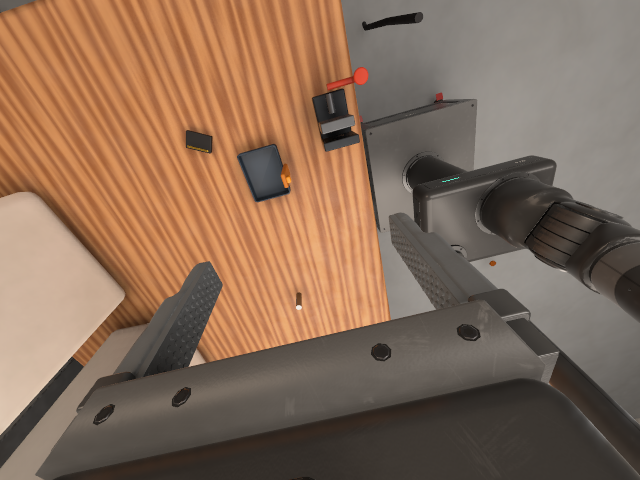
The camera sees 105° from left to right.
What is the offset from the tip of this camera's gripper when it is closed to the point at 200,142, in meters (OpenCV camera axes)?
(-0.225, -0.200, 0.337)

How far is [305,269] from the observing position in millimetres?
668

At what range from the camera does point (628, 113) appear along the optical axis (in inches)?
53.08

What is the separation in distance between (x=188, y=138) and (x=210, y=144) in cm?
4.1

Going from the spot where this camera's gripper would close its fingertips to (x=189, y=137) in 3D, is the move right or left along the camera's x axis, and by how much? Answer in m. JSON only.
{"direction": "left", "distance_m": 0.244}

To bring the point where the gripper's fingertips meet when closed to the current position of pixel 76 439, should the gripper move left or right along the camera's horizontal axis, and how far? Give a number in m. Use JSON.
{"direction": "left", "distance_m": 0.046}

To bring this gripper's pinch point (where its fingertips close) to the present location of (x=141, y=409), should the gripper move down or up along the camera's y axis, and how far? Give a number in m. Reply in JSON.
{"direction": "down", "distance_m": 0.035}

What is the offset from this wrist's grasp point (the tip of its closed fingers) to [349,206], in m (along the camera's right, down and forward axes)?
(0.081, -0.087, 0.434)

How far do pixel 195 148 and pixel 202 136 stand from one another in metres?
0.028

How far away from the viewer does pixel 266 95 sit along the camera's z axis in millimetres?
468

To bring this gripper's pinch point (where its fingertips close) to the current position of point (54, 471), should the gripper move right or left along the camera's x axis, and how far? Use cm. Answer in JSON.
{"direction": "left", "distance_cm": 4.6}

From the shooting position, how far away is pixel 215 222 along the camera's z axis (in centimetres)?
58.5

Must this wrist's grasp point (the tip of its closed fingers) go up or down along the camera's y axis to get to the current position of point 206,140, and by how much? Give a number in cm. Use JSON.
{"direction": "up", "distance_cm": 20.4}

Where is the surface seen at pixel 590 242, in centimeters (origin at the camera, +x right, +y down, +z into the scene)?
(45.1, 0.4, 41.3)

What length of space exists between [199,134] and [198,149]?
0.028 metres

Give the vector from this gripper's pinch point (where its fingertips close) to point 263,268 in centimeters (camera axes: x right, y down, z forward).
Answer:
(-13.9, 6.8, 50.3)

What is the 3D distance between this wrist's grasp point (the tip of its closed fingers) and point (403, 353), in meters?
0.103

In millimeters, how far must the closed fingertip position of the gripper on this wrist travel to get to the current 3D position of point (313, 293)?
575

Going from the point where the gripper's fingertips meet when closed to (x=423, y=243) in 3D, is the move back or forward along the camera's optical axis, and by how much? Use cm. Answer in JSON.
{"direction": "back", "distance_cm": 4.2}

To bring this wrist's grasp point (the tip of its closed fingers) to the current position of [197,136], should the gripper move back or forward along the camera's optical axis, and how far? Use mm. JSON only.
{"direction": "forward", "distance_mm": 331}
